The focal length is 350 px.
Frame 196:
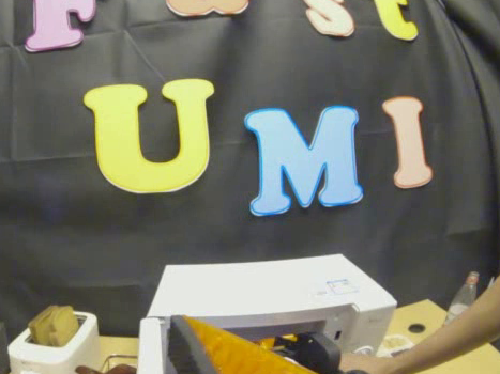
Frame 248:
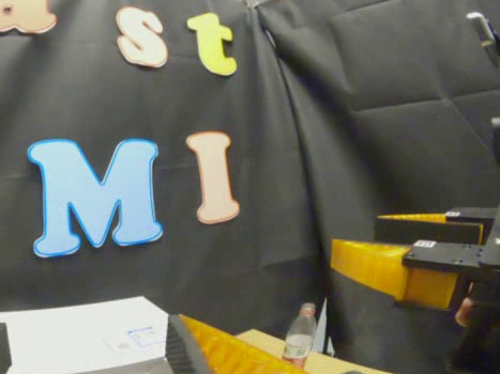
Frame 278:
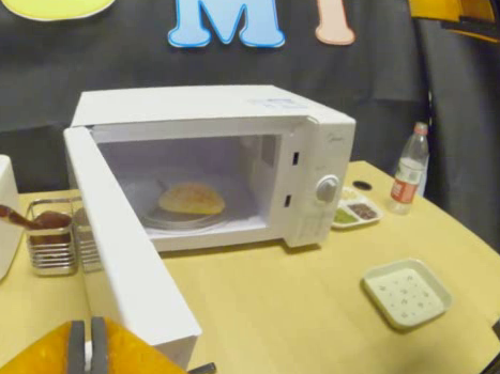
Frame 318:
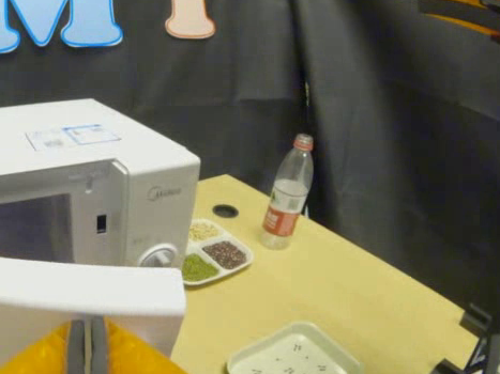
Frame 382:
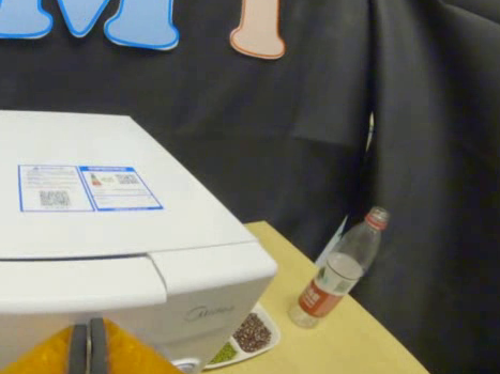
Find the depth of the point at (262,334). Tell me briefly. Estimated at 18.3 inches.
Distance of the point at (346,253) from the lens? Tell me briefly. It's 18.4 inches away.
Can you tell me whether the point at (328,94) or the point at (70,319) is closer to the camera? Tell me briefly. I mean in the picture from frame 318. Should be the point at (70,319).
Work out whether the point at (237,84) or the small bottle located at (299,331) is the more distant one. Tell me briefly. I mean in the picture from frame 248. The point at (237,84).
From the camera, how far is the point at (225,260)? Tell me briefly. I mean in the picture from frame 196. Roughly 35.2 inches.
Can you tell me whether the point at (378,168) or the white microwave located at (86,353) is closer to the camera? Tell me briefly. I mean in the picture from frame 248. The closer one is the white microwave located at (86,353).
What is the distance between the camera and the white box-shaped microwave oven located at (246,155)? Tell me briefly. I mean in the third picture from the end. 26.9 inches from the camera.
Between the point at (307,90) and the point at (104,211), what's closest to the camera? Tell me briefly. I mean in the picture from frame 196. The point at (104,211), I think.
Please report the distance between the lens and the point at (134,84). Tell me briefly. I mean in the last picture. The depth is 21.9 inches.
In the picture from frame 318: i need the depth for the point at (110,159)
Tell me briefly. Close to 10.8 inches.
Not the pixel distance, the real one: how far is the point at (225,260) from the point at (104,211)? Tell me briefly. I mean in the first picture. Best guess: 13.9 inches.
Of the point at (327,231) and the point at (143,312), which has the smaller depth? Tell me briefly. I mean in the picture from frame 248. The point at (143,312) is closer to the camera.
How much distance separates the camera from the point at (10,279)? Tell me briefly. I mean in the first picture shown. About 27.6 inches.
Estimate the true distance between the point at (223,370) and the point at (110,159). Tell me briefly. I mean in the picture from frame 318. 12.7 inches
